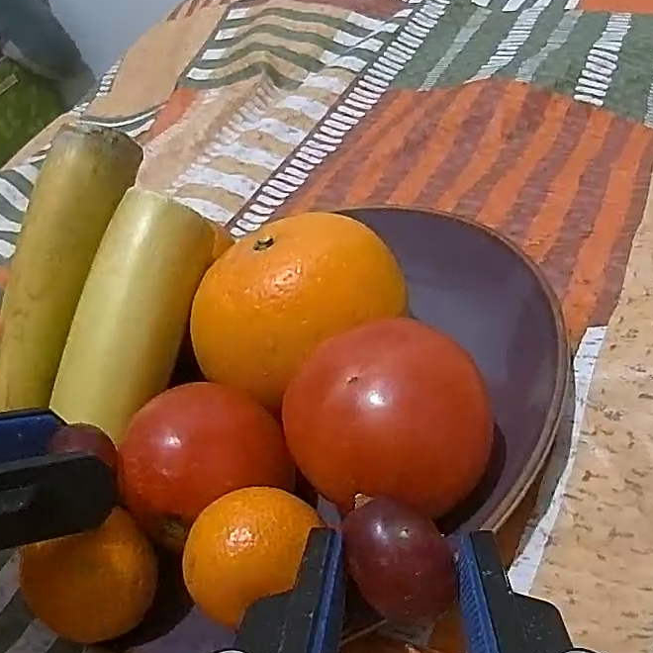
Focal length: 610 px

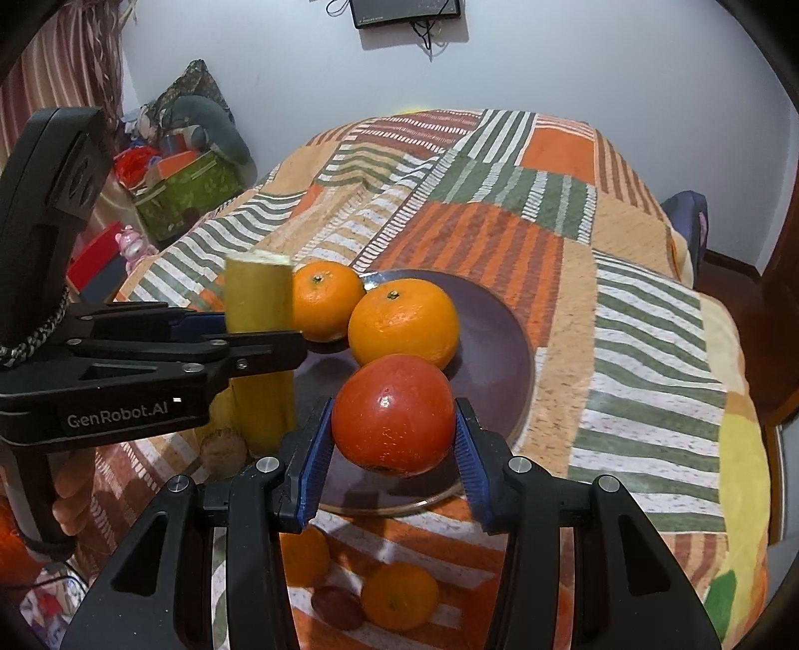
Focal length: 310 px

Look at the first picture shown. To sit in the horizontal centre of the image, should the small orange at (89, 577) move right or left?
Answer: right
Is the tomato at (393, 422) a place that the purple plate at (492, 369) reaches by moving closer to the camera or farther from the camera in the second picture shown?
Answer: closer
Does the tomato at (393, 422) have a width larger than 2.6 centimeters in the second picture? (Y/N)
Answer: Y
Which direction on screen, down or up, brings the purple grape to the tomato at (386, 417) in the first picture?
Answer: up
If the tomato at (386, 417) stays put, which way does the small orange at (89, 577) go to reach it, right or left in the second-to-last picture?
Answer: right
